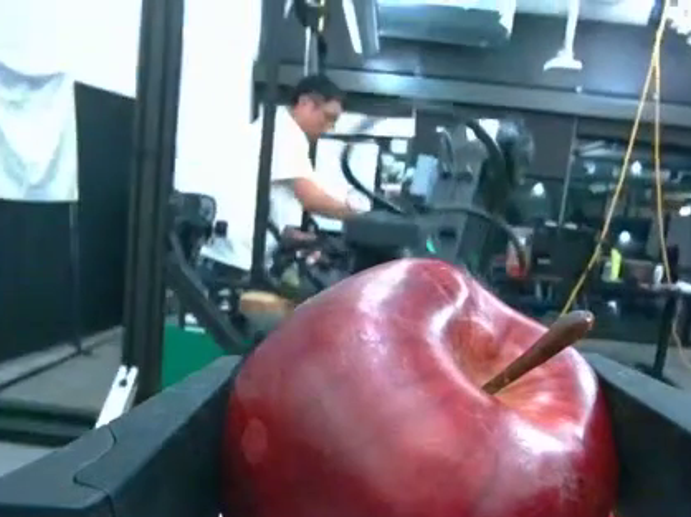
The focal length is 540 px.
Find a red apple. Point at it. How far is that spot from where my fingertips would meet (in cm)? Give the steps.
Where the fingertips would meet: at (423, 383), depth ≈ 10.9 cm
Red apple: at (419, 486), depth ≈ 7.0 cm
Forward = object depth - fingertip depth = 7.0 - 10.9 = -3.9 cm
Right of the fingertips ≈ -0.4 cm
Down from the fingertips ≈ 0.7 cm
Distance = √(forward² + right² + down²) = √((-3.9)² + (-0.4)² + 0.7²) = 4.0 cm
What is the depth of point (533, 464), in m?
0.07
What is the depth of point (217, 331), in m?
0.59
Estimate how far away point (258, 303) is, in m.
1.68
